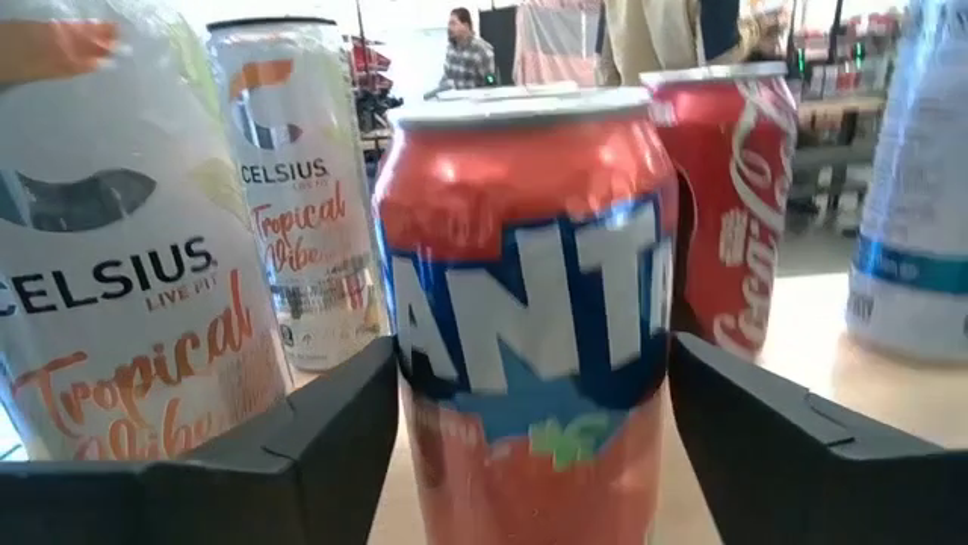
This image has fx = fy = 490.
Query: Is the red Coca-Cola can located at (734,199) to the left or right of the orange Fanta can located at (522,288) in the image?
Result: right
Query: When the orange Fanta can located at (522,288) is moved over to the red Coca-Cola can located at (734,199), does it end up farther from the camera or closer to it?
Result: farther
Query: From the red Coca-Cola can located at (734,199), which vertical direction in the image leads to the orange Fanta can located at (522,288)? Say up or down.
Result: down
